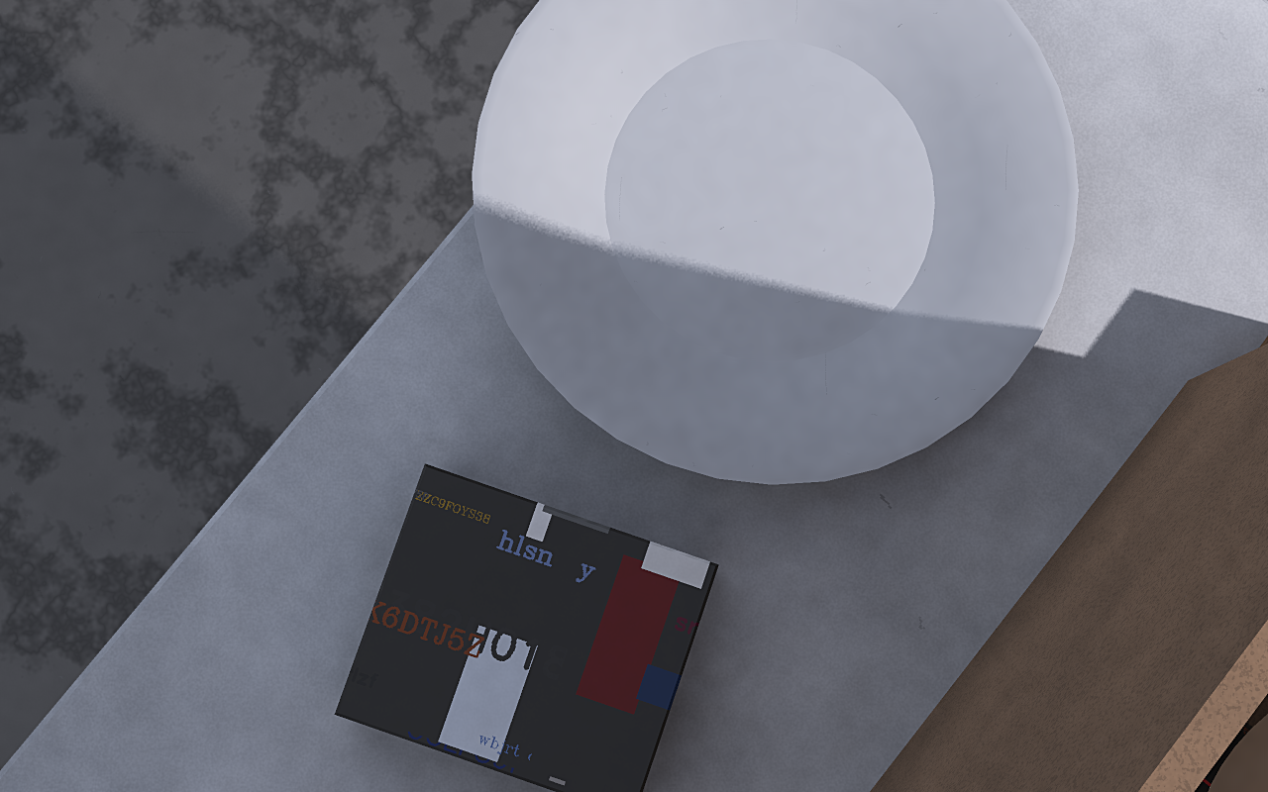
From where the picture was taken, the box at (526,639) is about 49.5 cm away.
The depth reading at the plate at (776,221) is 53.6 cm.
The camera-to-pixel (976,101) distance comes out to 53.3 cm.
